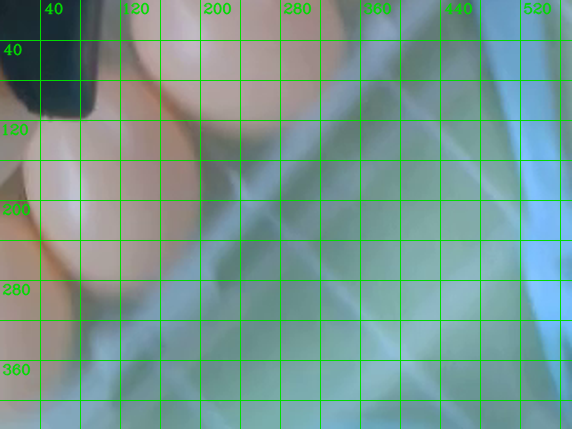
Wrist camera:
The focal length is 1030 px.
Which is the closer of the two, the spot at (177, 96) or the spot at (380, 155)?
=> the spot at (177, 96)
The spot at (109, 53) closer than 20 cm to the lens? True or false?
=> false
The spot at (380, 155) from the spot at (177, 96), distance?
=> 7.2 cm
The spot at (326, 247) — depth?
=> 29.3 cm
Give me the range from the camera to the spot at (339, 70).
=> 25.6 cm
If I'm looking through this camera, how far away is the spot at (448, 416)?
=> 29.5 cm
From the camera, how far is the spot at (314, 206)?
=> 29.2 cm
